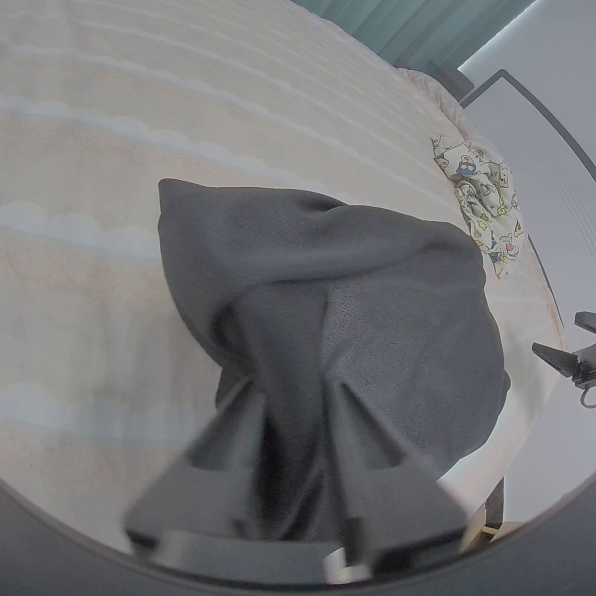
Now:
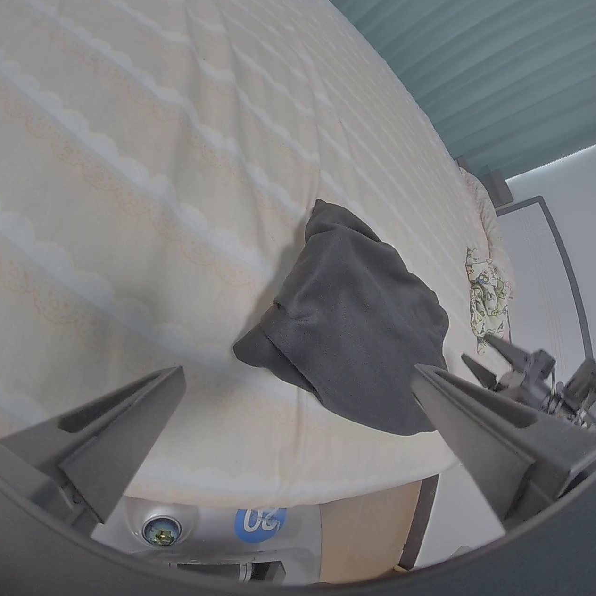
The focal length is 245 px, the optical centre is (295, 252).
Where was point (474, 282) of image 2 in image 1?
[456, 178]
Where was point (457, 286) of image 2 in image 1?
[426, 187]
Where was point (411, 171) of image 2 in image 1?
[278, 49]
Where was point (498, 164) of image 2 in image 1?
[443, 54]
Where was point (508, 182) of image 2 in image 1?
[461, 69]
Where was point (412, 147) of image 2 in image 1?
[289, 33]
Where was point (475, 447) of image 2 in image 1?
on the gripper
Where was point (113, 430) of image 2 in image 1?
on the gripper
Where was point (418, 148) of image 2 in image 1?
[305, 37]
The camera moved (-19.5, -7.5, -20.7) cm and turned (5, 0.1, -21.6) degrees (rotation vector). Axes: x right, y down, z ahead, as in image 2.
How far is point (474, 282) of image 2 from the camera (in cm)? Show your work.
In image 1: (456, 178)
Lens distortion: too large to triangulate
Depth ≈ 65.0 cm
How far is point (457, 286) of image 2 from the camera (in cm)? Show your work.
In image 1: (426, 187)
Lens distortion: too large to triangulate
Depth ≈ 54.5 cm
